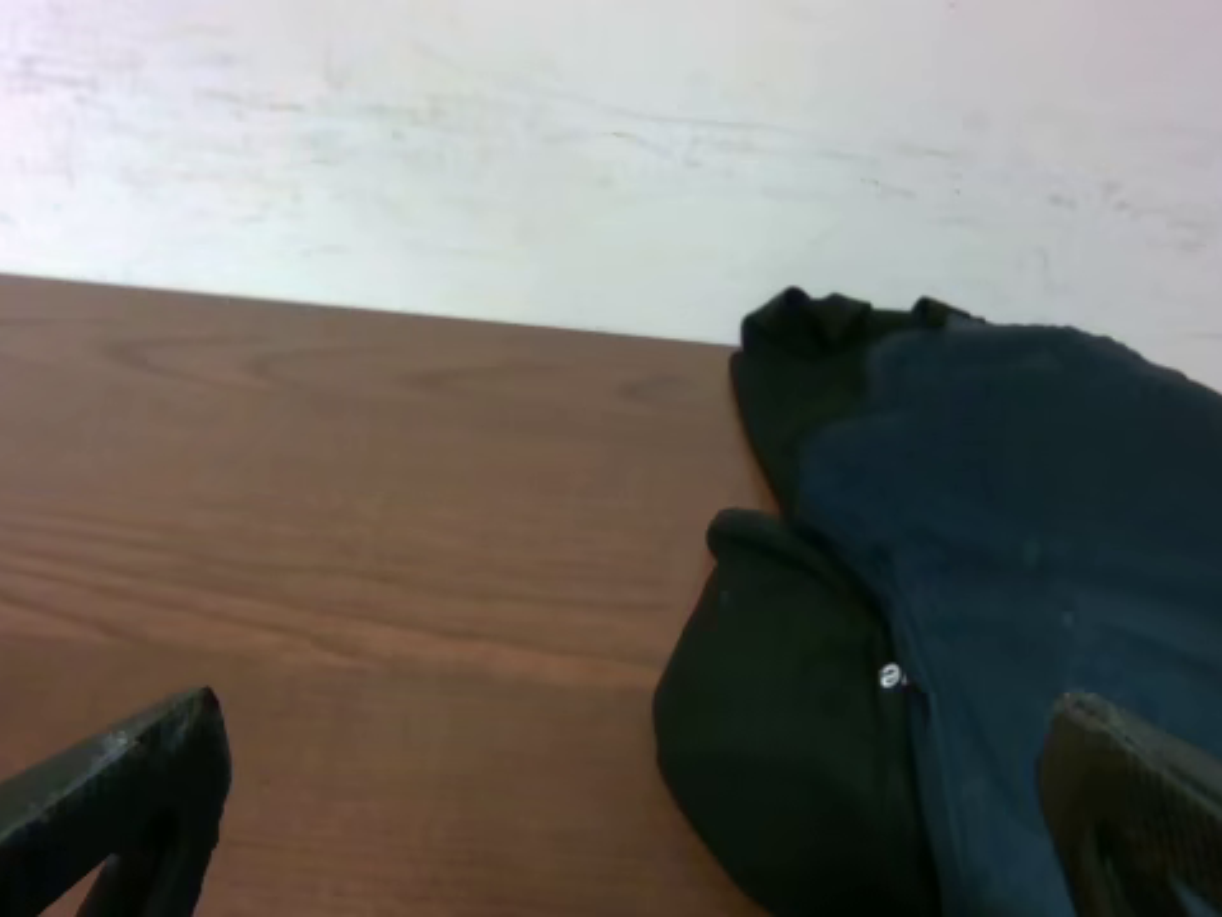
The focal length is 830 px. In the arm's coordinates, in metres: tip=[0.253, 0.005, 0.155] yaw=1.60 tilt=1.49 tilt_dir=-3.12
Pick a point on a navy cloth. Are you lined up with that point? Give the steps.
Navy cloth: pixel (1095, 538)
Where the gripper would land if it went straight down: below the image
Offset right in the image ~ 0.189 m
Offset up in the image ~ 0.201 m
Image right, in the arm's axes = (cos(yaw), sin(yaw)) = (cos(1.60), sin(1.60)) = (-0.029, 1.000)
Image up, in the arm's axes = (-sin(yaw), cos(yaw)) = (-1.000, -0.029)
Move = offset right * image right + offset up * image up = 0.189 * (-0.029, 1.000) + 0.201 * (-1.000, -0.029) = (-0.206, 0.183) m
Target = tip + move = (0.253, 0.005) + (-0.206, 0.183) = (0.047, 0.188) m
Length of the move = sqrt((-0.206)**2 + 0.183**2) = 0.276 m
Lined up (within 0.02 m)? 0.276 >= 0.02, so no
